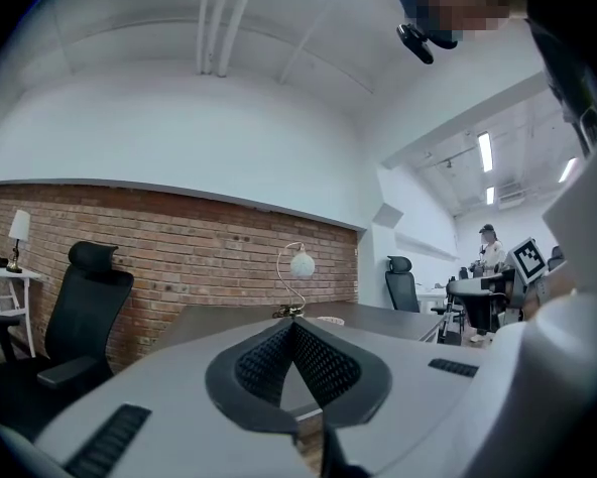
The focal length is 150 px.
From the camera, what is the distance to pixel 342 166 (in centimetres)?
142.2

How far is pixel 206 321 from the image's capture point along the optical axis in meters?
0.55

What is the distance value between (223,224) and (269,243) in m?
0.34

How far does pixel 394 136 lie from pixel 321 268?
154.2 centimetres

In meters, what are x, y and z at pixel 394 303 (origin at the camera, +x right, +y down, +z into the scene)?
(0.785, 0.516, 1.076)

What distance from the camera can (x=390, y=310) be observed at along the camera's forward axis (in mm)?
870

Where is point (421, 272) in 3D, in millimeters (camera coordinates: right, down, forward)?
(2110, 574, 2210)

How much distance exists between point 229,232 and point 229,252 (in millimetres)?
134

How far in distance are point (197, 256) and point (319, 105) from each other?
2.12 m

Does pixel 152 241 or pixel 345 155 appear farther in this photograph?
pixel 345 155

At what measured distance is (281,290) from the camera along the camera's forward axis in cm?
103.5

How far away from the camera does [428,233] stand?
7.441ft

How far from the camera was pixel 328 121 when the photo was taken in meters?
1.52

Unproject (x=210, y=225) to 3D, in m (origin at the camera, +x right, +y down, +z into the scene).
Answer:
(-0.567, -0.089, 0.888)

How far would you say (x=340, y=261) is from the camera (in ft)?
4.42

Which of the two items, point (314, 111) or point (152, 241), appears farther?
point (314, 111)

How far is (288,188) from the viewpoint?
3.517ft

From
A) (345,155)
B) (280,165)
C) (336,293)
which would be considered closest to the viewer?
(280,165)

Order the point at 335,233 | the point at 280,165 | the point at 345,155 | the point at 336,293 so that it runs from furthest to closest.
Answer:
1. the point at 345,155
2. the point at 335,233
3. the point at 336,293
4. the point at 280,165

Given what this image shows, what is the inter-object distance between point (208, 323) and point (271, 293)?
50.2cm

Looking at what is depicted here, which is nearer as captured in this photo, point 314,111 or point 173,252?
point 173,252

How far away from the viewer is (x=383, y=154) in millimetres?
1379

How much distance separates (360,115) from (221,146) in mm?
1892
